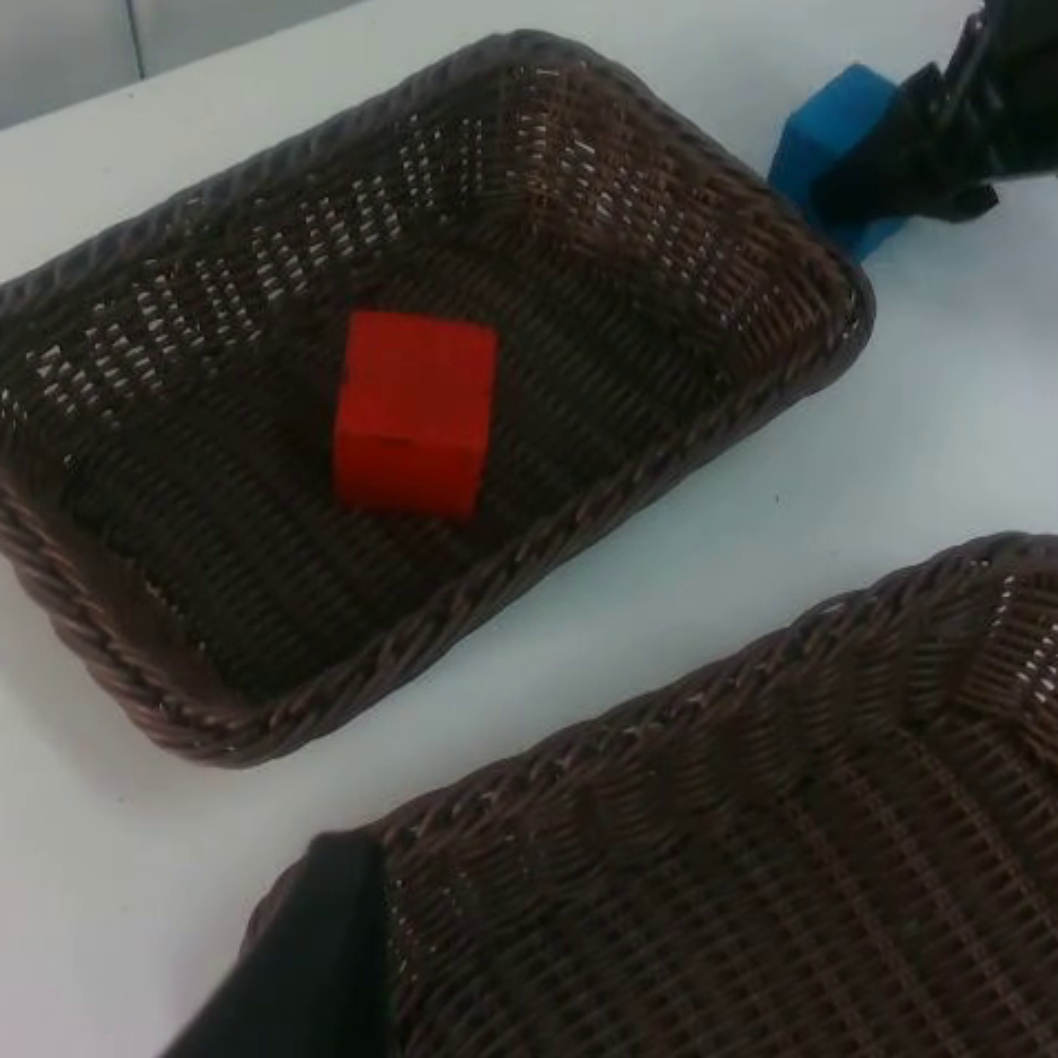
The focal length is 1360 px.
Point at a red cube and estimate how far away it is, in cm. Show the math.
Position in the image: (420, 380)
Endpoints: (404, 510), (423, 318)
Apparent span = √((423 - 404)² + (510 - 318)²) = 193 px
Physical span ≈ 6.5 cm
Depth = focal length · physical span / apparent span = 1360 · 6.5 / 193 = 45.8 cm
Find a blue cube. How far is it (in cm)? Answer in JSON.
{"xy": [839, 116], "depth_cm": 53.9}
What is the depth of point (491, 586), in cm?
40.4
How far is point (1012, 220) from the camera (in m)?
0.588
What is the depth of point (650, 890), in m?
0.417
